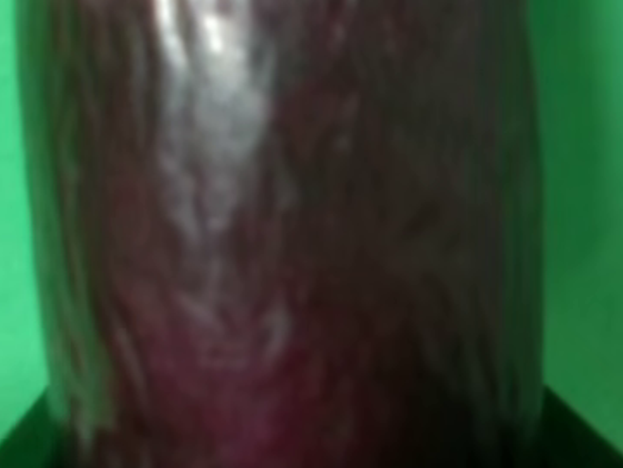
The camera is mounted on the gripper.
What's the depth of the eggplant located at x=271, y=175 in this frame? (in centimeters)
Approximately 7.6 cm

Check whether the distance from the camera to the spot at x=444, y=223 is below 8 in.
Yes

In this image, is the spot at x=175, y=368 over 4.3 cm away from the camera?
Yes

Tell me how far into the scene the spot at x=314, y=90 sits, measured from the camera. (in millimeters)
Approximately 75 mm

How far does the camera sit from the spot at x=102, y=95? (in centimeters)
Approximately 7.8 cm

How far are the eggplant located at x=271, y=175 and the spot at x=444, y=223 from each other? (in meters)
Approximately 0.015 m

